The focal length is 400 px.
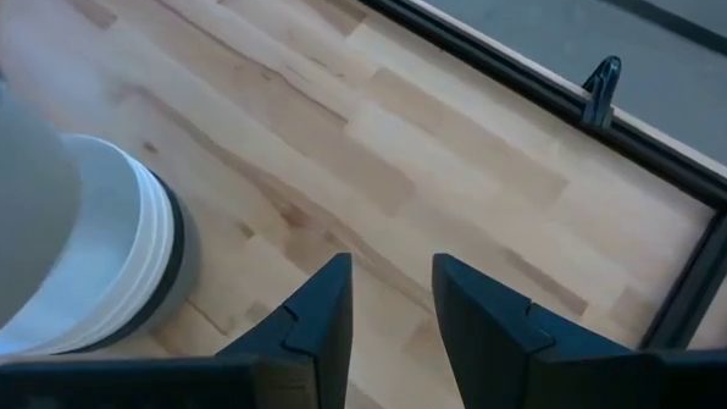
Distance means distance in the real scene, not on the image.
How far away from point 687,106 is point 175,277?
1.588 m

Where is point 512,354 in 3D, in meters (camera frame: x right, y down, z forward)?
(0.024, 0.024, 0.065)

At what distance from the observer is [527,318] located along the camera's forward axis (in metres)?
0.070

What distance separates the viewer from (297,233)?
38.1cm

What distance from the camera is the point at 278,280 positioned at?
36.9cm

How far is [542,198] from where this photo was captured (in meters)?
0.371

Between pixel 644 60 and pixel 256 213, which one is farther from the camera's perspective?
pixel 644 60

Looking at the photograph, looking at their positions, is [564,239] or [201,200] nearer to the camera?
[564,239]

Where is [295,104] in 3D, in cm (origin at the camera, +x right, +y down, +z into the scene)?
(-7.2, -10.7, 42.4)

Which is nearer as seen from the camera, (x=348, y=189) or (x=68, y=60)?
(x=348, y=189)

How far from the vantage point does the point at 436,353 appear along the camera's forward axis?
1.111 feet

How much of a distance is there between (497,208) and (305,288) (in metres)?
0.322

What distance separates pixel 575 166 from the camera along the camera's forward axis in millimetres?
377

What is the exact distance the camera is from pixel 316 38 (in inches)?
17.64

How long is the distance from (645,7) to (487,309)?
6.008ft

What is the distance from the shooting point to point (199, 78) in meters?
0.445

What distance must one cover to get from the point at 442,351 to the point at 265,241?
0.621 ft
